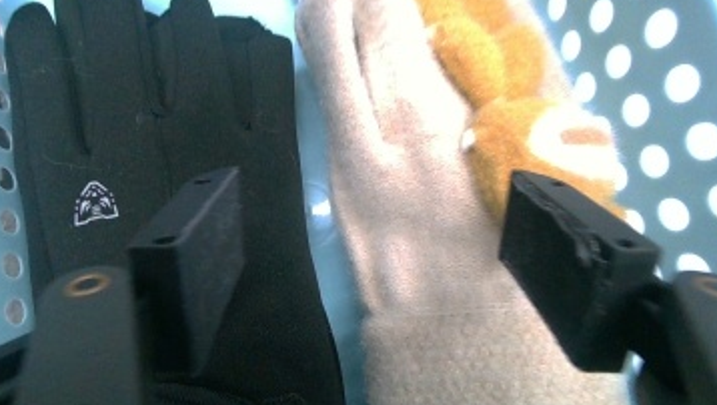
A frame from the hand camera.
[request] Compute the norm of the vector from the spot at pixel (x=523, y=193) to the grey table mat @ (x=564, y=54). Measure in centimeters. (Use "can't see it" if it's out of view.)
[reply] can't see it
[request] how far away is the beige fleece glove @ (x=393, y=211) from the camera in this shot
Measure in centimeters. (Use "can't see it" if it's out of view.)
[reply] The camera is 12.7 cm from the beige fleece glove @ (x=393, y=211).
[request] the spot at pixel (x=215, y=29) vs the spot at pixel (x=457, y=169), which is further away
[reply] The farther one is the spot at pixel (x=215, y=29).
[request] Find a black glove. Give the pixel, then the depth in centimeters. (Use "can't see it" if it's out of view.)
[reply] (x=163, y=151), 13.8 cm
